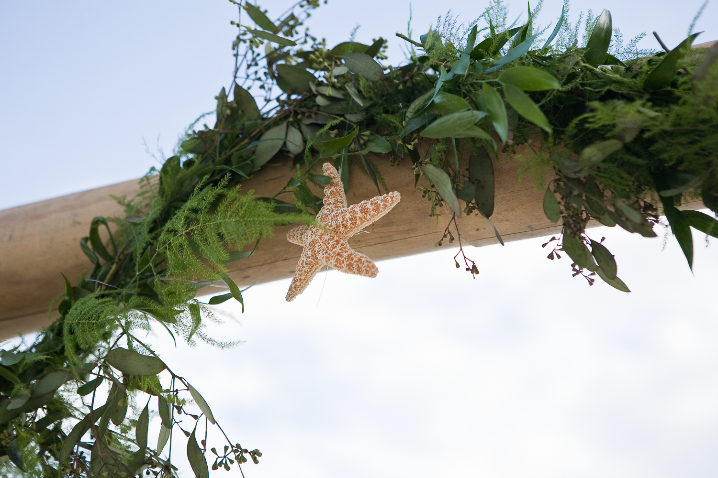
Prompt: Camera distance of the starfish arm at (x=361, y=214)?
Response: Estimated at 48.8cm.

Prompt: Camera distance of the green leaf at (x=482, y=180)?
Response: Estimated at 49.8cm.

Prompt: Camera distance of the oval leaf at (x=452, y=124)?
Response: Estimated at 43.8cm.

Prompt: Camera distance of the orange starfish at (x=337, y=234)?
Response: Estimated at 49.8cm.

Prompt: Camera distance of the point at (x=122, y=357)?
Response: Estimated at 51.5cm.

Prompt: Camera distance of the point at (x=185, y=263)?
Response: Estimated at 52.3cm.

